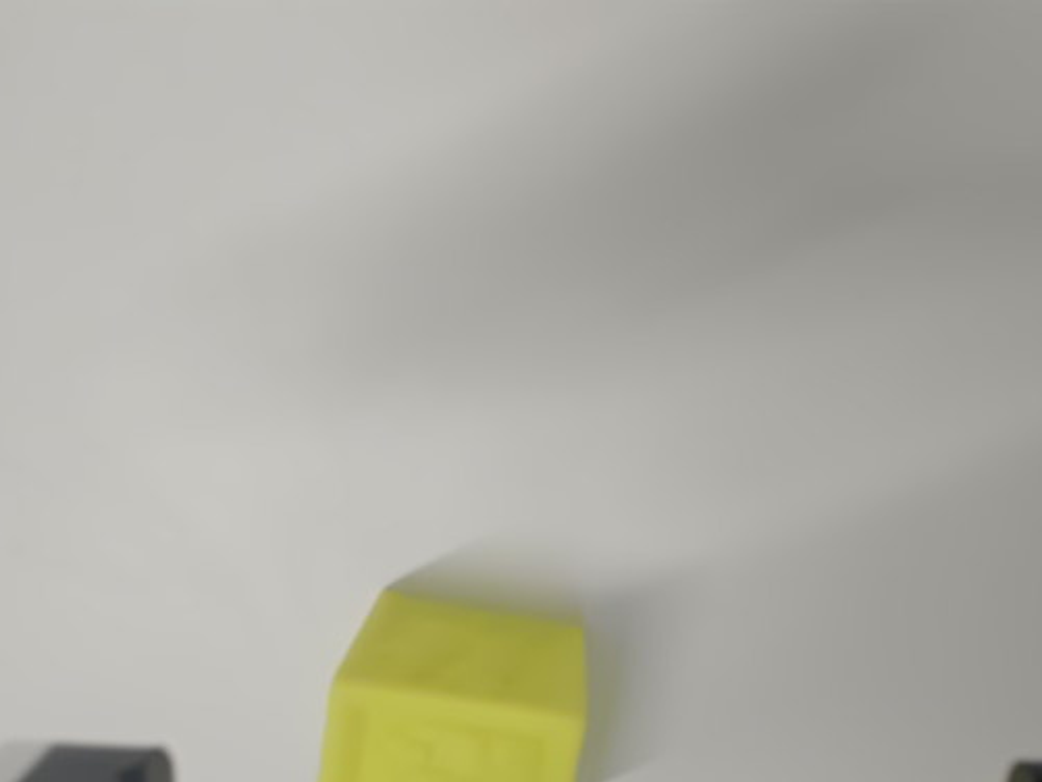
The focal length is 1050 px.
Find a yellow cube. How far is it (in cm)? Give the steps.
Location: (454, 701)
Endpoints: (325, 740), (573, 781)
Size in the image = sqrt((573 - 325)**2 + (781 - 740)**2) = 251 px
Actual size ~ 5.4 cm
Distance = focal length * actual size / size in the image = 1050 * 5.4 / 251 = 22.6 cm
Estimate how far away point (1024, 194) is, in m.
0.25
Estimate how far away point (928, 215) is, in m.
0.25
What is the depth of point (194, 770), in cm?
28.5
